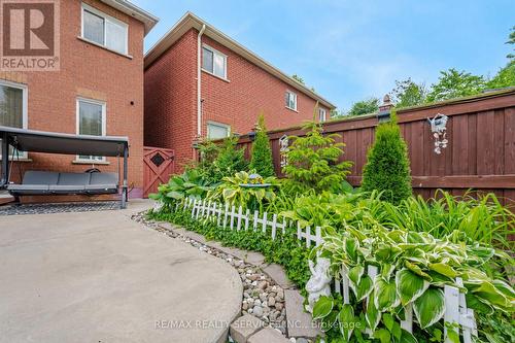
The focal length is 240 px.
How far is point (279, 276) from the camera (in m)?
2.19
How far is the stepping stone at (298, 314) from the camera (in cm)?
157.2
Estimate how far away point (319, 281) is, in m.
1.58
